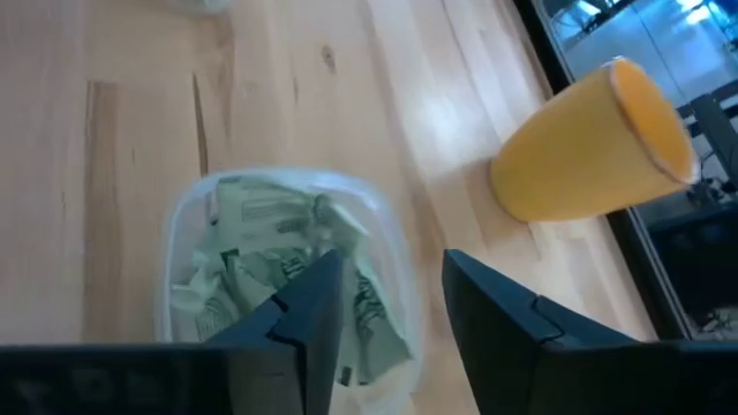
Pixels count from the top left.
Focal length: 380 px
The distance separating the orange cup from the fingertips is 162 millimetres.
